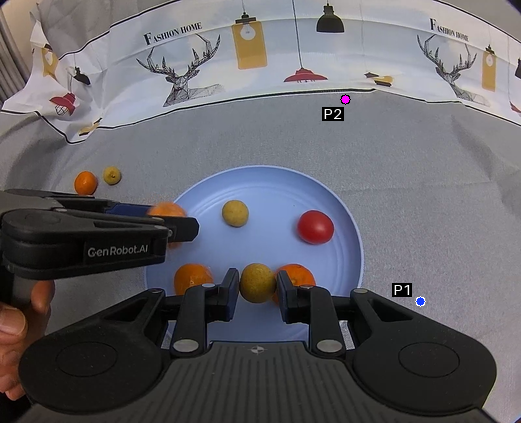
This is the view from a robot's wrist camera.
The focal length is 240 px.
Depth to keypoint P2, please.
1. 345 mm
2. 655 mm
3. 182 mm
1
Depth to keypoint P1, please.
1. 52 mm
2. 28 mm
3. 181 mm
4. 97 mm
3
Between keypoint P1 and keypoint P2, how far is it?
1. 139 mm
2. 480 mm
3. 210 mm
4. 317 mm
4
